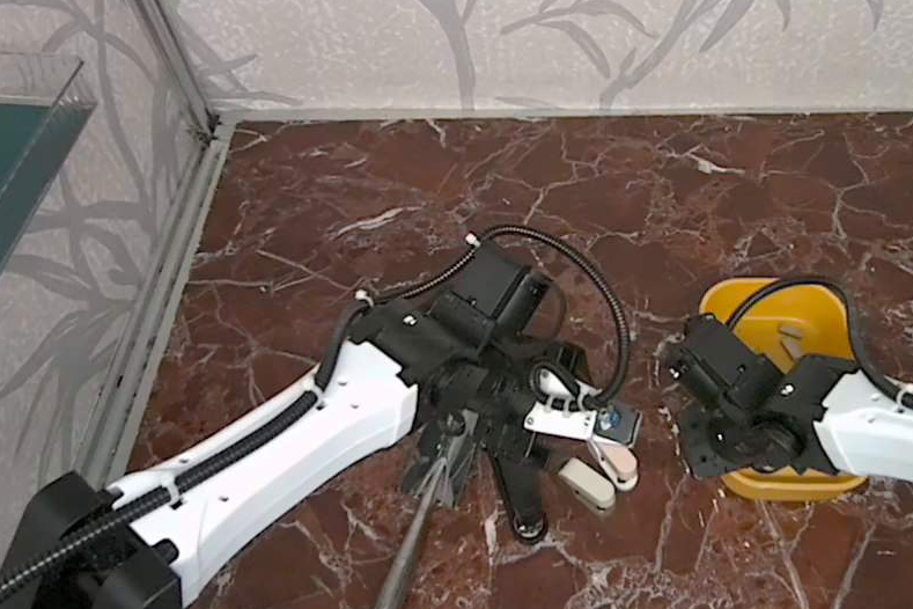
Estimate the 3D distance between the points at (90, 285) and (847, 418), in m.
0.869
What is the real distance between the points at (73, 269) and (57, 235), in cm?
4.8
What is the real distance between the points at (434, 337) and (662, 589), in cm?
41.6
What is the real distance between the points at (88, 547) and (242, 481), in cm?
7.9
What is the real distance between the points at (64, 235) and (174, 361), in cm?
18.6
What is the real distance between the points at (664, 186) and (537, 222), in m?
0.184
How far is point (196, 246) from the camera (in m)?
1.095
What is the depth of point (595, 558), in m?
0.849
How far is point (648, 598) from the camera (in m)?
0.828
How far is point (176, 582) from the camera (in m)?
0.413
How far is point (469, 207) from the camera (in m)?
1.137
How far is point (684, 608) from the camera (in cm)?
82.2
